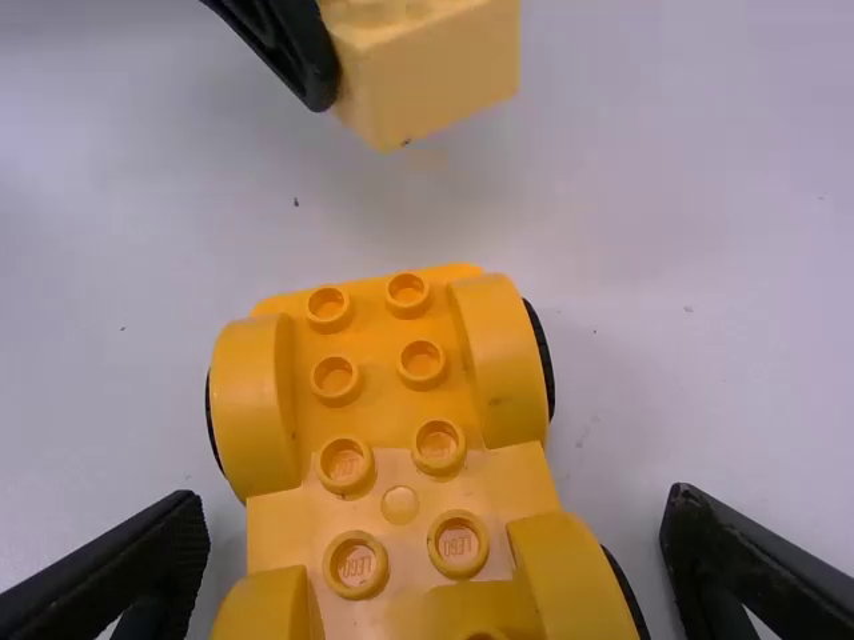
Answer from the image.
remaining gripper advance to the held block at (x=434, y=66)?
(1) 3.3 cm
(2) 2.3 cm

1

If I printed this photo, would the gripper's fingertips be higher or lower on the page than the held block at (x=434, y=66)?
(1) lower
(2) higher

1

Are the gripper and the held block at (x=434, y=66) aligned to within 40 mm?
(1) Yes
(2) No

2

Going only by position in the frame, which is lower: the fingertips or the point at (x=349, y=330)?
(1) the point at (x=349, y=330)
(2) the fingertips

2

